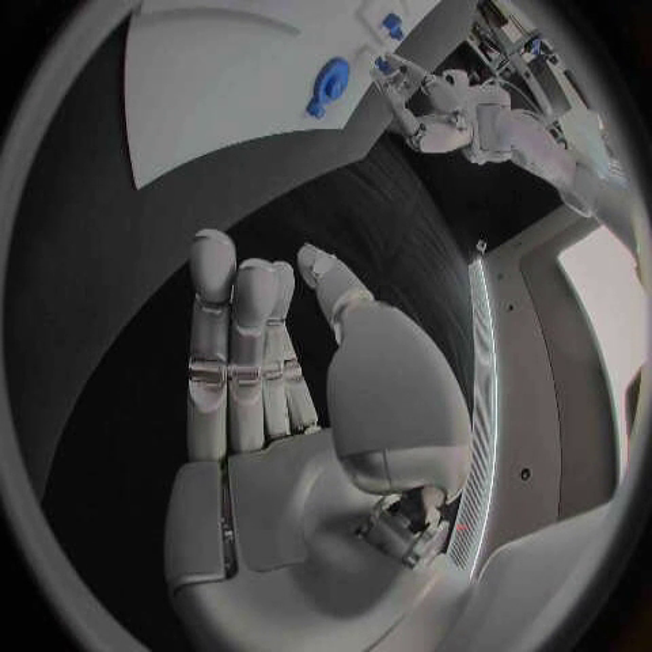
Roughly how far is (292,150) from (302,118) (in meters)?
0.06

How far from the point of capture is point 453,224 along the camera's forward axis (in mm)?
2337

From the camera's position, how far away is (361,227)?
3.698ft

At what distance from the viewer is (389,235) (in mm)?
1268

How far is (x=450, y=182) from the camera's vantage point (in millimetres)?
2029

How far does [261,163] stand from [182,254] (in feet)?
0.49

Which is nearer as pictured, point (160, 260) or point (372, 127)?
point (160, 260)

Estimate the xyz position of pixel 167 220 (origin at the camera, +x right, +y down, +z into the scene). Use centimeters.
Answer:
(-16.2, -8.8, 14.2)

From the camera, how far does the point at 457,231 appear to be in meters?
2.32

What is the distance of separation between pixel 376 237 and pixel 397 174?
117.1 cm

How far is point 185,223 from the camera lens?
17.1 centimetres

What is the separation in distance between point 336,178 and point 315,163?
0.95 metres

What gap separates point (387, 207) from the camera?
1388 mm

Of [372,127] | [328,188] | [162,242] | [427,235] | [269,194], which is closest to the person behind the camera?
[162,242]

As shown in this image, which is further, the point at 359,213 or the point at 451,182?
the point at 451,182

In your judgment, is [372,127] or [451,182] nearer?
[372,127]

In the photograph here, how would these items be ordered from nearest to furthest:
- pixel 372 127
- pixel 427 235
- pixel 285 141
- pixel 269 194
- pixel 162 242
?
pixel 162 242, pixel 285 141, pixel 269 194, pixel 372 127, pixel 427 235

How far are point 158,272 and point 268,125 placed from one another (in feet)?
0.65

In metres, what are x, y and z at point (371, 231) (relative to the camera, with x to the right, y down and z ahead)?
(0.348, -0.510, 1.167)

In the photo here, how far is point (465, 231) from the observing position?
7.411 feet

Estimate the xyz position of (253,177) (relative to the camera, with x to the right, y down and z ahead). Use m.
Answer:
(-0.097, -0.171, 0.223)

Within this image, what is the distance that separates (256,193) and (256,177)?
35mm

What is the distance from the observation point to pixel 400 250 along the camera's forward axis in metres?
1.29
